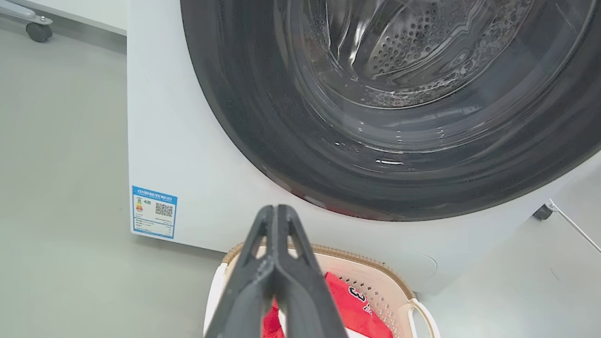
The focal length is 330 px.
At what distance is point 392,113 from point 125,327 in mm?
490

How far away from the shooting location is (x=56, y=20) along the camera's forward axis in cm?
103.6

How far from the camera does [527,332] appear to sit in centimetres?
77.9

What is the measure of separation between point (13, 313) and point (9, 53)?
79.9 centimetres

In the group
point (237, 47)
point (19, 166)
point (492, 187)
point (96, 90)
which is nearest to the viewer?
point (237, 47)

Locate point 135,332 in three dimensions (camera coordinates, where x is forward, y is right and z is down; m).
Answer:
(0.453, -0.247, 0.245)

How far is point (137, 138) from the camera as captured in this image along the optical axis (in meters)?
0.44

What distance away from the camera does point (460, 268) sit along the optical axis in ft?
2.02

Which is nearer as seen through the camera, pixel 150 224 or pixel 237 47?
pixel 237 47

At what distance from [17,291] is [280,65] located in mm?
496

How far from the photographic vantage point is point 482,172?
0.45 meters

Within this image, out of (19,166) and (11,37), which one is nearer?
(19,166)

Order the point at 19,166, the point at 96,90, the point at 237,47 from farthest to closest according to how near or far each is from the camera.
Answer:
1. the point at 96,90
2. the point at 19,166
3. the point at 237,47

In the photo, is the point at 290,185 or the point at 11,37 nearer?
the point at 290,185

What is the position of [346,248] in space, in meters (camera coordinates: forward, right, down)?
(0.568, 0.078, 0.137)

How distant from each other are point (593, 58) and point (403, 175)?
228mm

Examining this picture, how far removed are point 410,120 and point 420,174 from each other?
0.240ft

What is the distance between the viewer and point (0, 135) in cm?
63.3

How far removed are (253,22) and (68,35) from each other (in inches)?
40.82

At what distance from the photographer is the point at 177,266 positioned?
566 mm

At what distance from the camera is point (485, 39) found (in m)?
0.41

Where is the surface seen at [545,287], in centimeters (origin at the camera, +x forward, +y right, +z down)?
(94.0, 68.9, 33.3)

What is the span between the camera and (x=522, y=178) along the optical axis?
1.476ft
